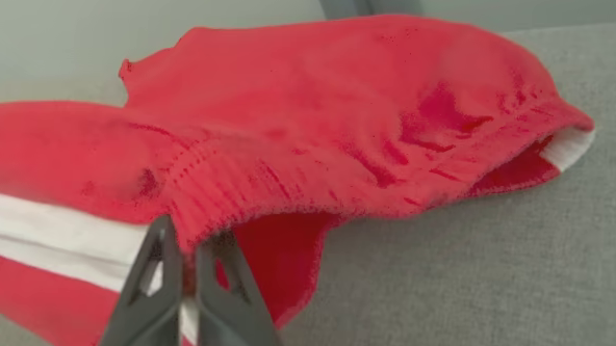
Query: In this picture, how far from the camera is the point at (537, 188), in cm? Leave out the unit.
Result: 23.2
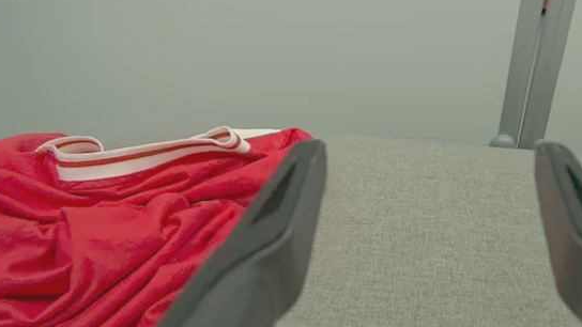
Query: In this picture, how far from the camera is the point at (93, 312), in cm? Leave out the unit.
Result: 27.3
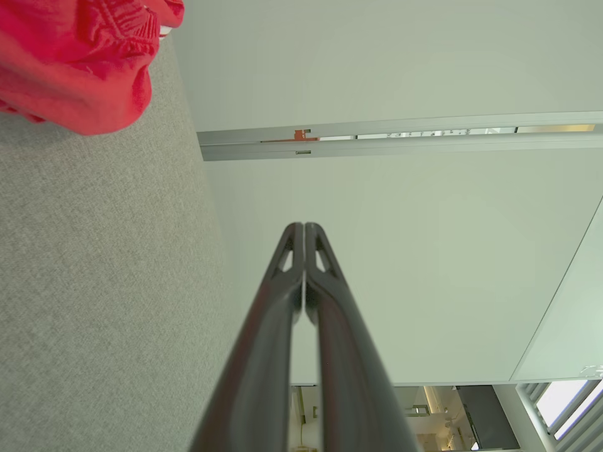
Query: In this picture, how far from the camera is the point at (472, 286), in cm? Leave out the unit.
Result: 89.7
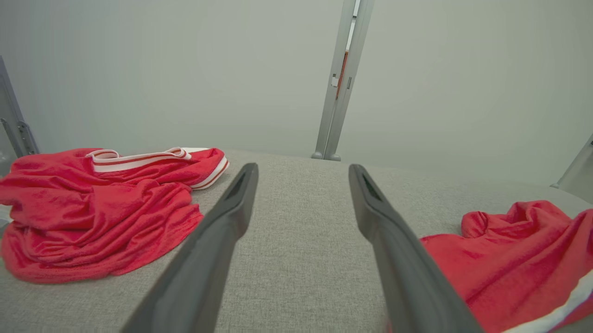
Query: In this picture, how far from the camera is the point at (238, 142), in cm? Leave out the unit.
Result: 76.3
